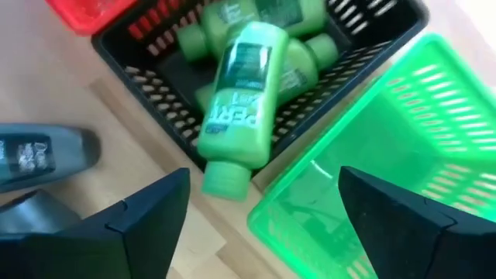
In gripper-forward terms, how far away is the black basket seen at (373, 25) from the tips, in centimetres? No need to be exact. Format: JSON
Answer: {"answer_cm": 9}
Where does the black basket seen at (373, 25) sit, left or right, with respect to the gripper? Format: JSON
Answer: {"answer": "right"}
How far is the green basket seen at (414, 136) beyond where the jaws currently end, along the gripper axis, in centimetres? No need to be exact. Format: JSON
Answer: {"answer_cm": 9}
You're looking through the wrist camera. How would you move to aim straight at the bright green bottle seen at (312, 55), in centimetres? No need to be exact. Format: JSON Count right and up as positive.
Answer: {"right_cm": 3, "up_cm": 5}
how far forward must the claw go to be level with the bright green bottle seen at (312, 55)
Answer in centimetres. No need to be exact. Format: JSON
Answer: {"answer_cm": 8}
Could you tell me how far to the left or right the green basket seen at (414, 136) is from the fingers, in centimetres? No need to be exact. Format: JSON Use signs: + is right.
Answer: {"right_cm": 12}
In the image seen by the wrist camera, must the arm shift upward or downward to aim at the black basket seen at (373, 25)? Format: JSON
Answer: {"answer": "up"}
